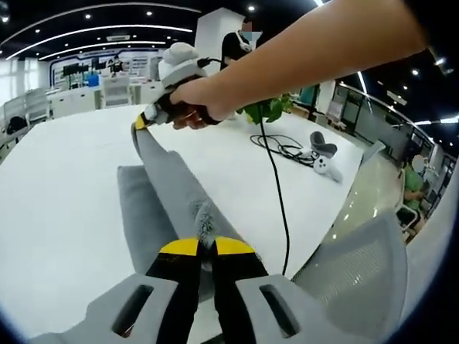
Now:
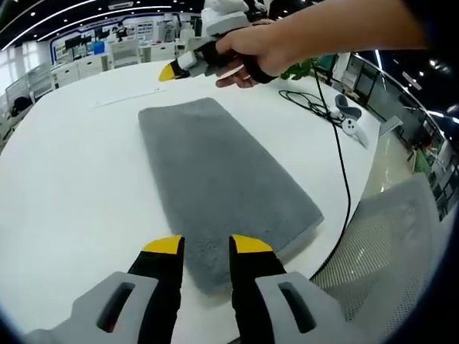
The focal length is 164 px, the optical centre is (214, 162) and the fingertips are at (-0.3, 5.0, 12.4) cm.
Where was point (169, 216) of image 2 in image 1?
[134, 260]
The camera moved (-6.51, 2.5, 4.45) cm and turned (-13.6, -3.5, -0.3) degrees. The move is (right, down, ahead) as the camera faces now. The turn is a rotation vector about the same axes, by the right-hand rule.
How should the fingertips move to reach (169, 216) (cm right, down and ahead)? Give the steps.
Same point in image 1: (134, 260)
Lens distortion: too large to triangulate
Depth ≈ 18.6 cm
Right of the camera ≈ -5.4 cm
Down from the camera ≈ 6.6 cm
From the fingertips = (right, down, depth) − fingertips = (-5.4, 6.6, 18.6) − (-0.3, 5.0, 12.4) = (-5.1, 1.6, 6.2) cm
Between the fingers? no
